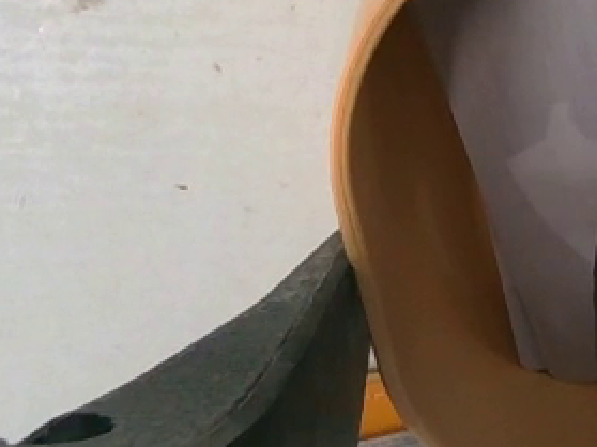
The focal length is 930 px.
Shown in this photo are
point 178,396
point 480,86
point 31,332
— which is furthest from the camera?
point 31,332

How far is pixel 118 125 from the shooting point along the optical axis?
6.59 inches

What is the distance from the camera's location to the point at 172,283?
183mm

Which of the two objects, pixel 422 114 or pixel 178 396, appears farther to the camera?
pixel 422 114

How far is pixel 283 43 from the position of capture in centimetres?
15.7

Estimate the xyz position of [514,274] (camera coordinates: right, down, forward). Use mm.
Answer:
(40, 10, 166)

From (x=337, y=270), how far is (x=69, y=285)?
0.258 feet

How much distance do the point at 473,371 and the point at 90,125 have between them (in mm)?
79

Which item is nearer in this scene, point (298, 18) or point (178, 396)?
point (178, 396)

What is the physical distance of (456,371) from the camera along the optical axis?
159 mm

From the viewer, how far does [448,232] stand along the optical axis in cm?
16.3

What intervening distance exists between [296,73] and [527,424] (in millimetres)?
74

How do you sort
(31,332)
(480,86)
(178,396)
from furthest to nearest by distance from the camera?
(31,332), (480,86), (178,396)

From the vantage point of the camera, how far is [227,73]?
16.1cm

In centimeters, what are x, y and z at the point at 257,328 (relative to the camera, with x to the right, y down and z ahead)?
(-0.4, 1.1, 10.3)

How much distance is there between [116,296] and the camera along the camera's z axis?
18.6 cm

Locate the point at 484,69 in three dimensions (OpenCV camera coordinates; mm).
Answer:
(31, -26, 150)

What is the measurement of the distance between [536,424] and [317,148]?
6.3 centimetres

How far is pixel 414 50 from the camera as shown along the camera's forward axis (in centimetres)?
15.3

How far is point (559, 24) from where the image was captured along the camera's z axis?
14.3 cm
